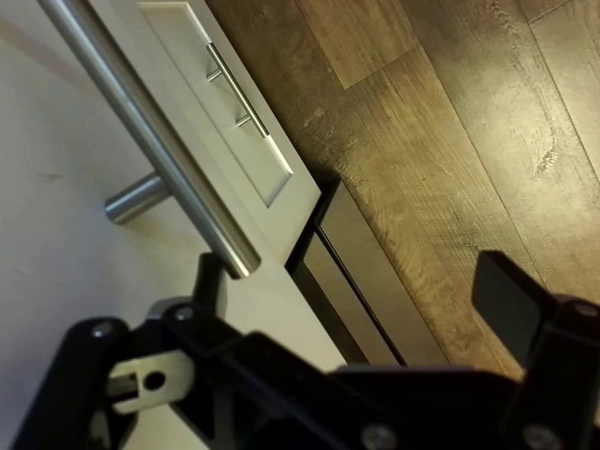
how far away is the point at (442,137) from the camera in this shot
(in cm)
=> 94.6cm
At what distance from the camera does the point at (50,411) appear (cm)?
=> 7.9cm
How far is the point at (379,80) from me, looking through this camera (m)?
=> 0.927m
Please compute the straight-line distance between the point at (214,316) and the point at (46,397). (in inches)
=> 1.6in
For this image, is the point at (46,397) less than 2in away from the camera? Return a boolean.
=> false
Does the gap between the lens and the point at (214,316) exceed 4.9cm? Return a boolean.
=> true
